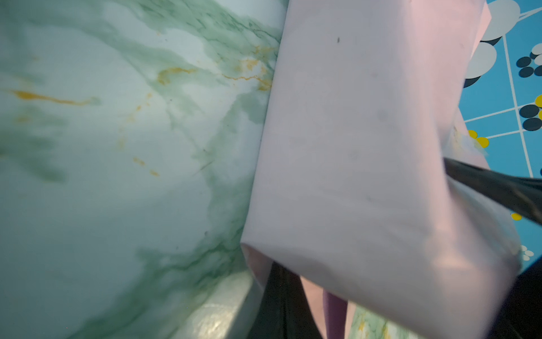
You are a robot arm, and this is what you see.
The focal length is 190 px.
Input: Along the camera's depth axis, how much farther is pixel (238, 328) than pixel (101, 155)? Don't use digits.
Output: Two centimetres.
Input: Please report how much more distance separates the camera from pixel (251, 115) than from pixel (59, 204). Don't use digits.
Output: Five centimetres.
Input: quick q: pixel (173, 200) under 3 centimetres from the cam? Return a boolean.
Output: False
